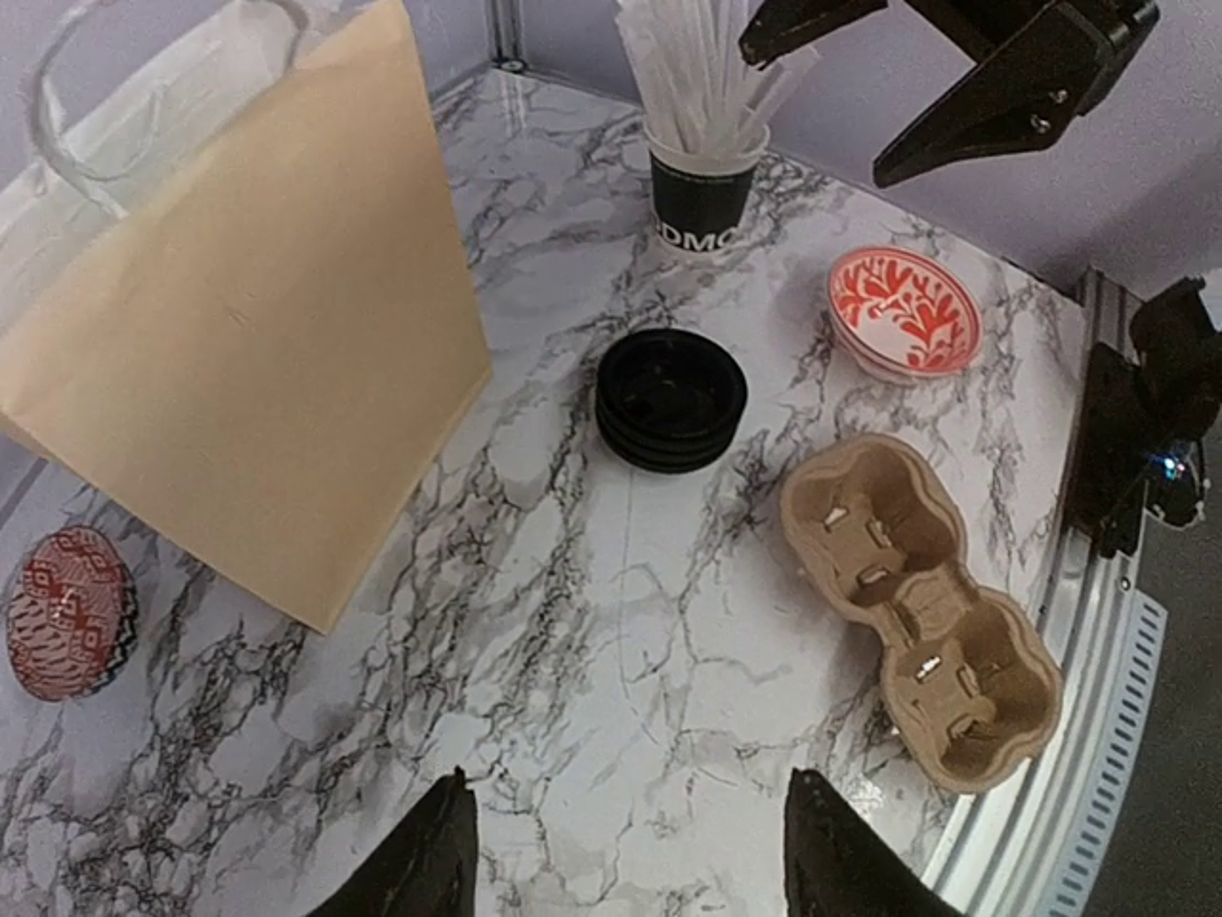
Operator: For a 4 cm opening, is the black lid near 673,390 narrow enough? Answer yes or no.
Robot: No.
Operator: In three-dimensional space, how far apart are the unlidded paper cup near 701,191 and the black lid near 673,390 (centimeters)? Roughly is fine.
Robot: 15 cm.
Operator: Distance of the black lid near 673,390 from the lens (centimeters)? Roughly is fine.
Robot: 39 cm.
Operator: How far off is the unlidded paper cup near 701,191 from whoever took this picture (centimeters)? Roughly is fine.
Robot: 42 cm.
